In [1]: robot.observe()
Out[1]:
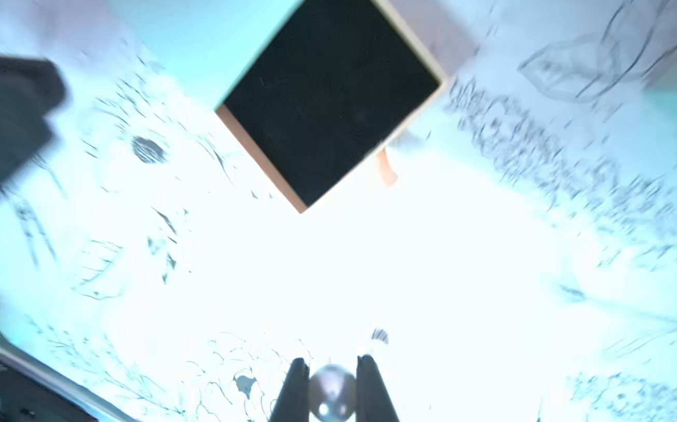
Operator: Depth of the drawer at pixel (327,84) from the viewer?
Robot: It's roughly 16.1 cm from the lens.
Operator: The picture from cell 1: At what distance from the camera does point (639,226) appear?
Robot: 16.9 cm from the camera.
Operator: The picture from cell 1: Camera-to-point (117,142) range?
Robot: Point (117,142) sits about 21.7 cm away.
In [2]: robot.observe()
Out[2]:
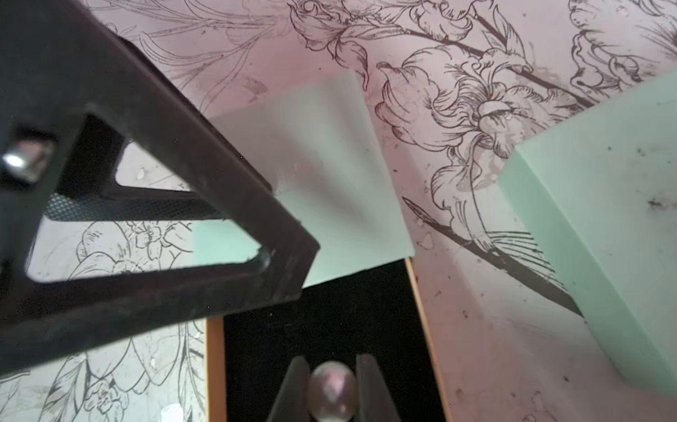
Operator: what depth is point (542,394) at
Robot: I'd estimate 14.8 cm.
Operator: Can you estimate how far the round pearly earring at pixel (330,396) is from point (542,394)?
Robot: Straight line: 10.4 cm.
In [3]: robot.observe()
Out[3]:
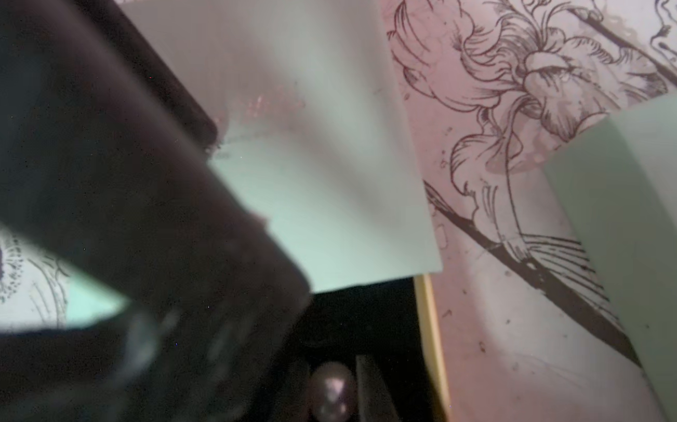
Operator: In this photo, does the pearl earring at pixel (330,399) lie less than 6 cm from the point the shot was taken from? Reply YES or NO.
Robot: NO
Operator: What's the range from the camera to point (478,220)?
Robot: 12.2 cm.
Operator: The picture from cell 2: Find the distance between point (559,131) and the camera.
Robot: 14.1 cm or so.
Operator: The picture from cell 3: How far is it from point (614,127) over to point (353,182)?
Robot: Roughly 6.9 cm in a straight line.
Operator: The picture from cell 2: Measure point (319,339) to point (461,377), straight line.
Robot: Somewhere around 6.2 cm.
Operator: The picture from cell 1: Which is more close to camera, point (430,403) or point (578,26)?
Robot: point (578,26)
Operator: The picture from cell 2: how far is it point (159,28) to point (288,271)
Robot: It's about 24.9 cm.
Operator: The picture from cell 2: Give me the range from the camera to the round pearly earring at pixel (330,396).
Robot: It's roughly 9.1 cm from the lens.
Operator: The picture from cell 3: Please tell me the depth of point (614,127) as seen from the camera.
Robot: Maybe 9.1 cm.
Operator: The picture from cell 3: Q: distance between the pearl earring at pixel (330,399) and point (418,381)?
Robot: I get 2.3 cm.
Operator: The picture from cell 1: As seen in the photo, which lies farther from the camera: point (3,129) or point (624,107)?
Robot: The farther one is point (624,107).
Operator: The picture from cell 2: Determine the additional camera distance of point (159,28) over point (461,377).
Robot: Just about 9.6 cm.
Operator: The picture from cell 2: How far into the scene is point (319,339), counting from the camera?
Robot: Its depth is about 15.1 cm.
